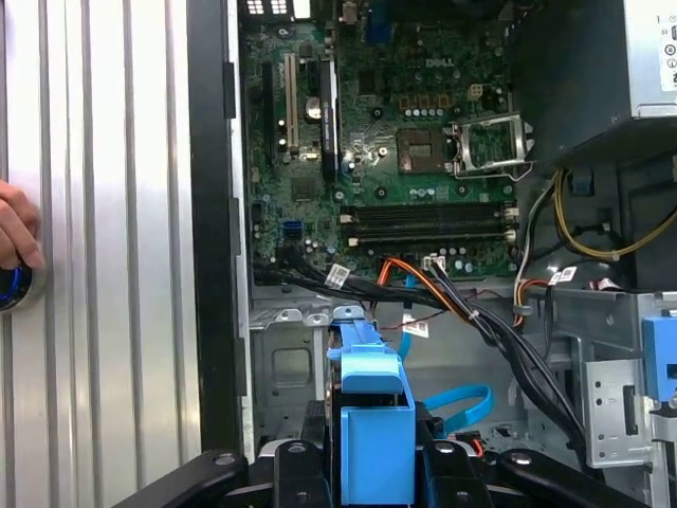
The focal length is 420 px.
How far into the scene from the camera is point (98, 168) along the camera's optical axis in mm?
398

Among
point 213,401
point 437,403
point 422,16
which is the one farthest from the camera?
point 422,16

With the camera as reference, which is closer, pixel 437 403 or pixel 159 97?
pixel 437 403

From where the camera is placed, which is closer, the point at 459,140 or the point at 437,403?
the point at 437,403

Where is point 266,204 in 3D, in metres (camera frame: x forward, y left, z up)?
(0.380, 0.063, 0.049)

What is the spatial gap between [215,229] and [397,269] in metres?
0.178

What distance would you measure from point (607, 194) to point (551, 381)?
0.217 metres

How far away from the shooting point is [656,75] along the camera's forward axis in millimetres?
250

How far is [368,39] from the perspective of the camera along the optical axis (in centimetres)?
38.9

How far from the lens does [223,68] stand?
22.9 cm

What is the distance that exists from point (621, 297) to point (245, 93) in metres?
0.338

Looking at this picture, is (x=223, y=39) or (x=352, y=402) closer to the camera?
(x=352, y=402)

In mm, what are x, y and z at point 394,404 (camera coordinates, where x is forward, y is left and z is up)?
(123, -17, -43)

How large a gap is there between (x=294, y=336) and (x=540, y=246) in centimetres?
24.6

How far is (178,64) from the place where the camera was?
40.4cm

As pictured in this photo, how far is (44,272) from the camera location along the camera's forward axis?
38.8cm

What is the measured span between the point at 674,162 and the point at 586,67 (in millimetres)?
112

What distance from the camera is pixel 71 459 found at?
15.24 inches

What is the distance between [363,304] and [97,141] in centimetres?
29.8

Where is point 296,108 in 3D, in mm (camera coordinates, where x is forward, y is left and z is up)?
(373, 35, 134)

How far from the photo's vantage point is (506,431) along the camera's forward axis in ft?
1.281

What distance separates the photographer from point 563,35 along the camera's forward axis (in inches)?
12.37

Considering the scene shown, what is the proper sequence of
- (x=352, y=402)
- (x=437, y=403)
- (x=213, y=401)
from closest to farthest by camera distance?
1. (x=352, y=402)
2. (x=213, y=401)
3. (x=437, y=403)
